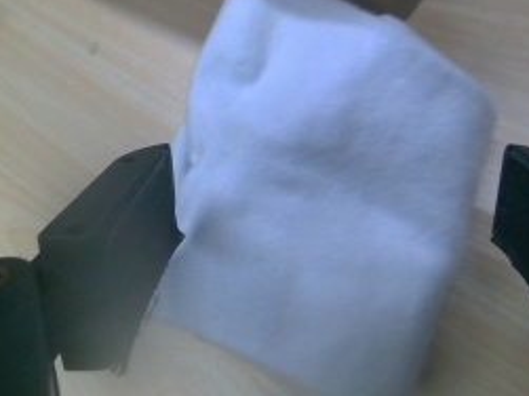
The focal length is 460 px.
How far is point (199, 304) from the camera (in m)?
0.140
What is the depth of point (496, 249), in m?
0.126
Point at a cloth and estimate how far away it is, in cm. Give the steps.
Pixel: (327, 207)
Opposite edges: (260, 362), (376, 15)
Size in pixels = √((376 − 260)² + (362 − 15)²) = 366 px
Actual size ≈ 10.7 cm
Distance from the camera = focal length × actual size ÷ size in pixels = 460 × 10.7 ÷ 366 = 13.4 cm
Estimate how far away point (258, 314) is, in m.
0.133
